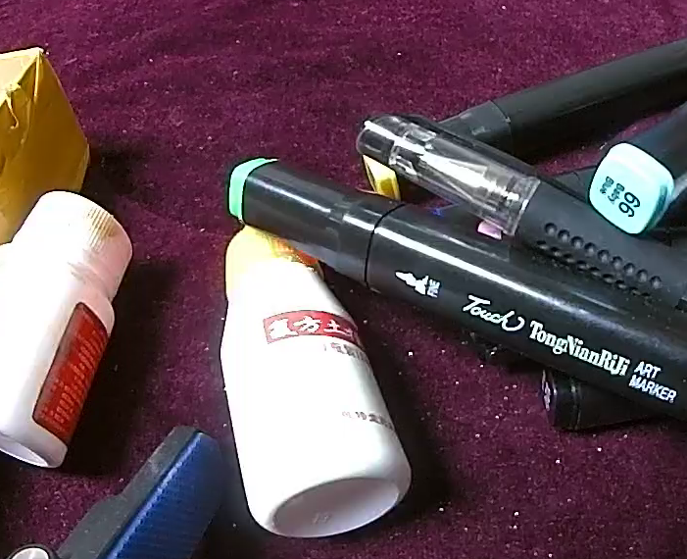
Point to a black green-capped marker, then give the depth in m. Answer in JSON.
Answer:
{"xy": [584, 346], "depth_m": 0.087}

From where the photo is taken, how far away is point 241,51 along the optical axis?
20.1cm

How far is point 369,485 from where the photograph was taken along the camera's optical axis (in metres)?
0.090

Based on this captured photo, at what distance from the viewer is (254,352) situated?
0.105 metres

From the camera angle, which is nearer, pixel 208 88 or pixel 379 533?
pixel 379 533

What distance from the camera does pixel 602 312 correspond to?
0.283 ft

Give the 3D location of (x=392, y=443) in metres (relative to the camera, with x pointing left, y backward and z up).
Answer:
(-0.007, -0.093, -0.026)

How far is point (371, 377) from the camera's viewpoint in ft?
0.339

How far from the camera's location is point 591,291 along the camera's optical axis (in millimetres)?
89

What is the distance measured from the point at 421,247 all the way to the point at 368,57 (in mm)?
109

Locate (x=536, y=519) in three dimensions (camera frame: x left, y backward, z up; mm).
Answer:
(-34, -101, -45)

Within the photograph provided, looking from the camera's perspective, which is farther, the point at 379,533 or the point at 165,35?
the point at 165,35

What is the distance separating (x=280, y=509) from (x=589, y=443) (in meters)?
0.060

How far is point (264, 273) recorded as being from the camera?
0.117m

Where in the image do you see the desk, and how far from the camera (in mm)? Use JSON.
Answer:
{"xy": [507, 8], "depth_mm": 192}

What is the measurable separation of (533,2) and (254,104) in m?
0.105

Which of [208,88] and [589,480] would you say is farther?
[208,88]

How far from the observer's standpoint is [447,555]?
0.101m

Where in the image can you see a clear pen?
[604,253]

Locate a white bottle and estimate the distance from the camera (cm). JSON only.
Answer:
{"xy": [311, 390], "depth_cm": 9.7}

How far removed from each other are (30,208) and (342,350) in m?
0.101
